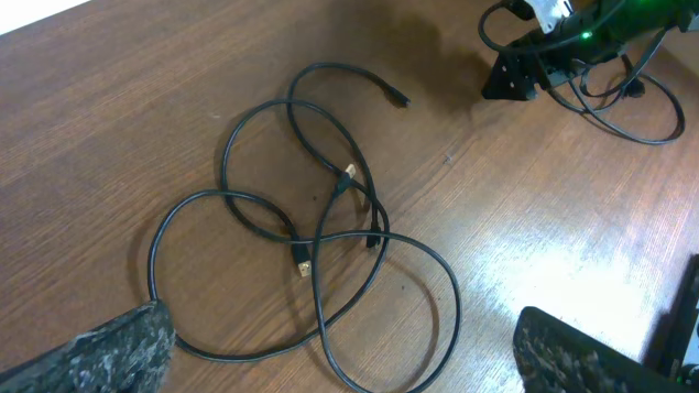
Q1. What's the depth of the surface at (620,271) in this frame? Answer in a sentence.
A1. As far as I can tell, the surface at (620,271) is 439 mm from the camera.

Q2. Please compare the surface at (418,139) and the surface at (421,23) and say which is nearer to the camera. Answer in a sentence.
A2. Between the surface at (418,139) and the surface at (421,23), the lens is nearest to the surface at (418,139).

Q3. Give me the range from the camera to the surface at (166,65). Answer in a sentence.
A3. From the lens, the surface at (166,65) is about 392 mm away.

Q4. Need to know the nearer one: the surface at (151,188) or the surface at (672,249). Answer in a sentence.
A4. Looking at the surface at (151,188) and the surface at (672,249), what sits nearer the lens is the surface at (151,188).

